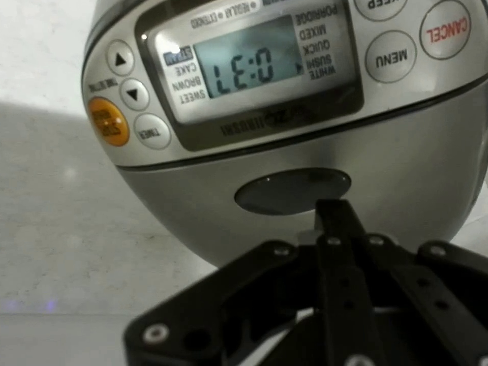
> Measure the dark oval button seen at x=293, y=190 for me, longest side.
2.4 in.
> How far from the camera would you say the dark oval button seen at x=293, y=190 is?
7.5 in.
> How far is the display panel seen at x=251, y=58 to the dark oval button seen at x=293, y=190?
2.7 in.
